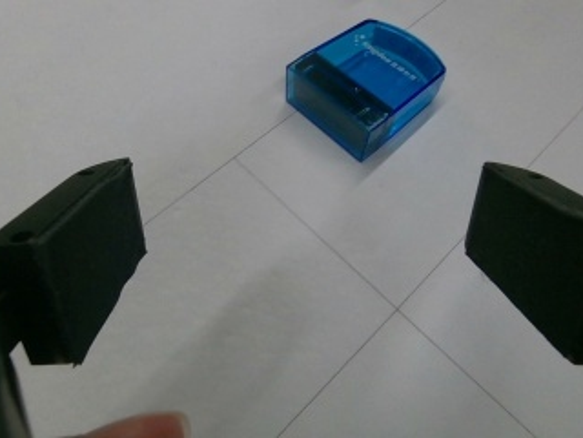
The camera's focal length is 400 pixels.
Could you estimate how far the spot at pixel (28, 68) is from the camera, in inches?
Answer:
8.0 inches.
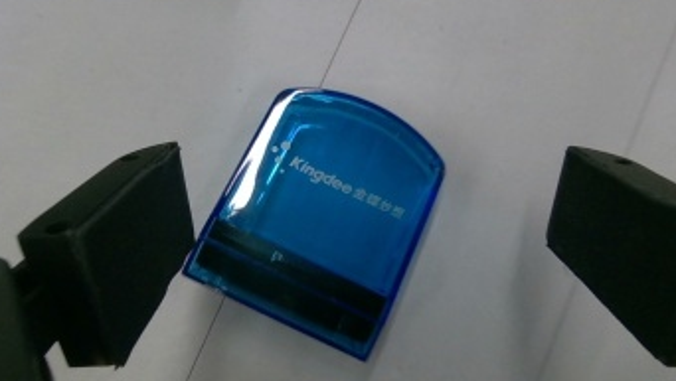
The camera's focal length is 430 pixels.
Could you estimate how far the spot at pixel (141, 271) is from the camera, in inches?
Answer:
3.0 inches.
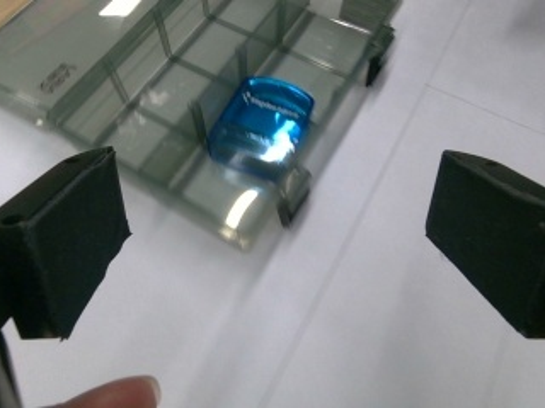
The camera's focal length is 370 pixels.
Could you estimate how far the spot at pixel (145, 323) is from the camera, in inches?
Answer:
7.6 inches.
